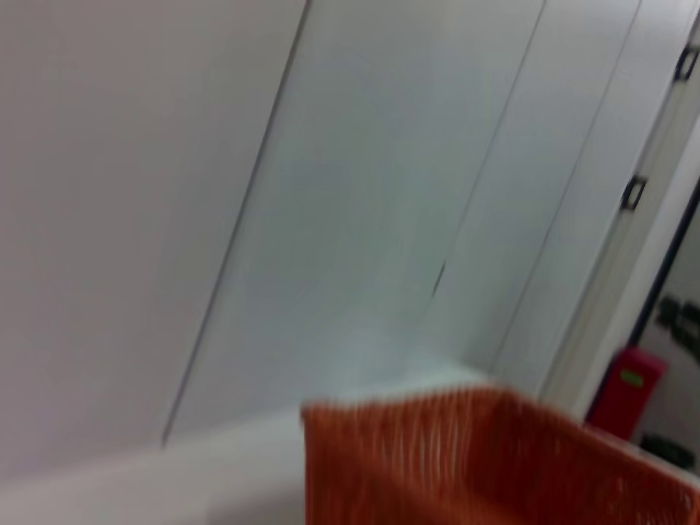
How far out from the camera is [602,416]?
9.901ft

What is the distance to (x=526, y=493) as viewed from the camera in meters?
0.565

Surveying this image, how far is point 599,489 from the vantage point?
52.6 cm

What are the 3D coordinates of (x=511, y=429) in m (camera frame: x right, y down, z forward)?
(0.146, 0.142, 0.579)

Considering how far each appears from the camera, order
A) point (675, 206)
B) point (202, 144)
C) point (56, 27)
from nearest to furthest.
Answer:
point (56, 27)
point (202, 144)
point (675, 206)

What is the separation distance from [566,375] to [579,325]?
0.206 meters

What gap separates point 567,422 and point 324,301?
8.89 inches

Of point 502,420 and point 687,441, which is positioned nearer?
point 502,420

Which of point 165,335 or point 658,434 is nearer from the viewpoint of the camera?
point 165,335

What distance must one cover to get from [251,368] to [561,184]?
64.4 centimetres

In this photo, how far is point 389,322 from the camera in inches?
28.36

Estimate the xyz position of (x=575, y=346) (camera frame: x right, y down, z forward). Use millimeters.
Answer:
(905, 314, 2605)

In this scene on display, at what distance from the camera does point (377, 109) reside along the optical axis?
1.749 ft

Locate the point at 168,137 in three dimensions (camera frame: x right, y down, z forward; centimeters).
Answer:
(-9.8, -7.3, 37.8)

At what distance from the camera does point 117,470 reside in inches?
17.46

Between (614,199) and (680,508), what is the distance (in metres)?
0.883

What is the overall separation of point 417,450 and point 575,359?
7.455ft

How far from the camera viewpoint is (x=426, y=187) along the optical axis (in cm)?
65.8

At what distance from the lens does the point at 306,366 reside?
61.2cm

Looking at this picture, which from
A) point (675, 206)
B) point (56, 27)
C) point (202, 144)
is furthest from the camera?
point (675, 206)

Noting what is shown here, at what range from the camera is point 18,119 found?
0.308 m

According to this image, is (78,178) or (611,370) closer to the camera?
(78,178)

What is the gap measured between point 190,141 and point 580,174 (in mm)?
810
